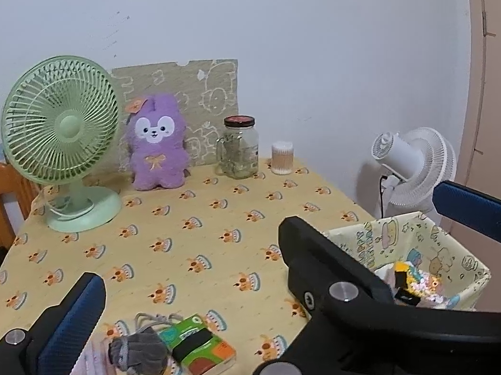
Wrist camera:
[request] Suppose a tracker confused the two and placed the purple plush rabbit at the green desk fan's location. In the image, is its error toward the right or left?
[reply] left
[request] To place a cup beside the green desk fan on the side away from the purple plush rabbit, should it go left or right of the green desk fan in the image?
[reply] left
[request] A robot must accept the correct claim about distance to the camera. Which does it accept: the purple plush rabbit is nearer or the green desk fan is nearer?
[reply] the green desk fan is nearer
[request] To focus on the green desk fan instead of the purple plush rabbit, should a photographer set the lens nearer or farther?
[reply] nearer
